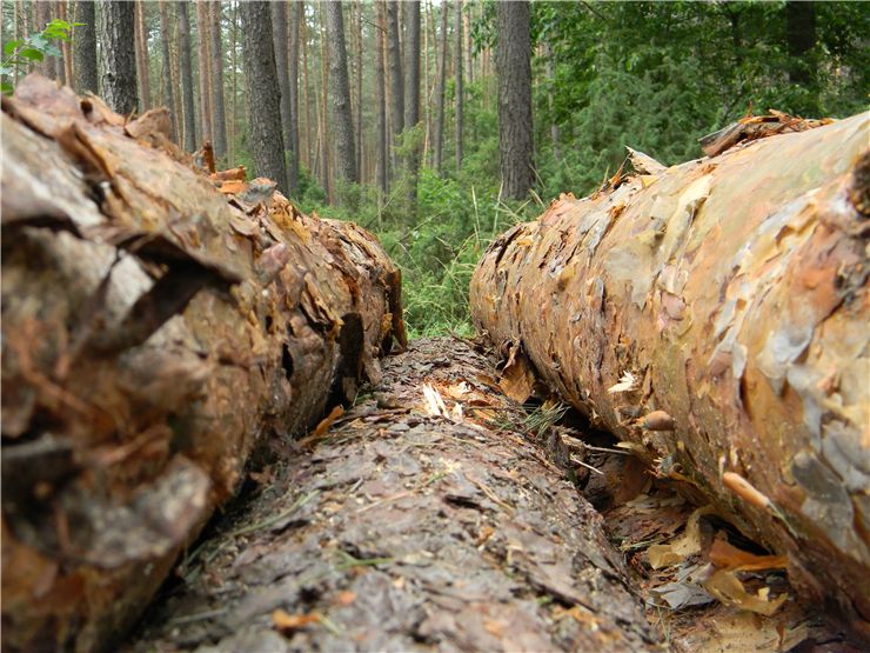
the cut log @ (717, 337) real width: 25 centimetres
